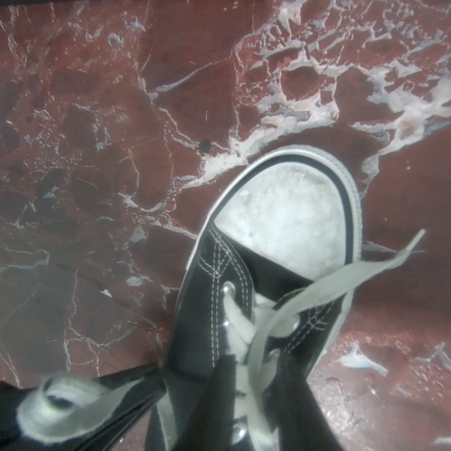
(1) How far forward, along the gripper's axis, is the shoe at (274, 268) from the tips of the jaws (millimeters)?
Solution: Looks like 33 mm.
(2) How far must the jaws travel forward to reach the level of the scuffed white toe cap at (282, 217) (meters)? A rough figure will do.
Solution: About 0.04 m along the axis.
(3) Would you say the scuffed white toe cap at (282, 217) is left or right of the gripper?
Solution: Confirmed: right.
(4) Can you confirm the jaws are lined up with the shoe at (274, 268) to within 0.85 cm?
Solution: No
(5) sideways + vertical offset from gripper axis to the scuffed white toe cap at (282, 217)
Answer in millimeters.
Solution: Shift 12 mm right and 37 mm up.
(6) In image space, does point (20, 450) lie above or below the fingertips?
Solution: Point (20, 450) appears below the fingertips in the photo.
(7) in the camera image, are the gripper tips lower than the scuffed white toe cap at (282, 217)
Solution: Yes.
